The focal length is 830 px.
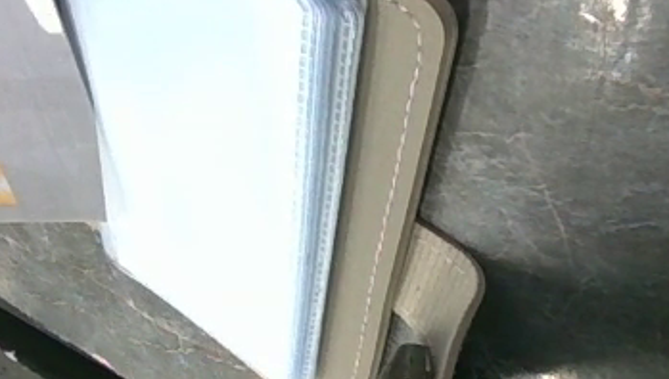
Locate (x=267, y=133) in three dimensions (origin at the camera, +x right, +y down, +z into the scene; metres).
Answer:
(-0.010, -0.009, 0.134)

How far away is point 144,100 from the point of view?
154mm

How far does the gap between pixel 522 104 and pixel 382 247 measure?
0.129 ft

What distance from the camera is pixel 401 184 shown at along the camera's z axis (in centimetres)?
13.0

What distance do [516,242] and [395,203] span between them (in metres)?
0.020

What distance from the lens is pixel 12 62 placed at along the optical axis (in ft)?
0.534

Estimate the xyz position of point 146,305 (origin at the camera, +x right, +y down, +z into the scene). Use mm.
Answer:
(-49, 31, 227)

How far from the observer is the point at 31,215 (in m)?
0.192

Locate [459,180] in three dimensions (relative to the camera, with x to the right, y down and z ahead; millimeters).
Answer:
(19, -1, 127)

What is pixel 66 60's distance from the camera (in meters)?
0.161

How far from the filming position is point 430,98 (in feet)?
0.386

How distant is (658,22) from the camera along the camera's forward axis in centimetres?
9.4

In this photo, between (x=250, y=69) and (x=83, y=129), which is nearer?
(x=250, y=69)

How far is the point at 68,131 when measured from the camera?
0.566ft

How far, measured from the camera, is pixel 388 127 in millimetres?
125

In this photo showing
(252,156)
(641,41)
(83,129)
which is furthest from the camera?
(83,129)

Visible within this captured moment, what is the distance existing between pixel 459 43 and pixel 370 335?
0.208 ft

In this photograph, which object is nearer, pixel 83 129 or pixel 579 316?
pixel 579 316

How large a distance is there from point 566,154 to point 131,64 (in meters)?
0.078

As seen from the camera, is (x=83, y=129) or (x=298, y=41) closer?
(x=298, y=41)

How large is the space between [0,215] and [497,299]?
0.116 metres

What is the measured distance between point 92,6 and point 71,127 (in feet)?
0.103

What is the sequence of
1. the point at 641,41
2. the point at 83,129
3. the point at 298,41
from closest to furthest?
the point at 641,41 < the point at 298,41 < the point at 83,129
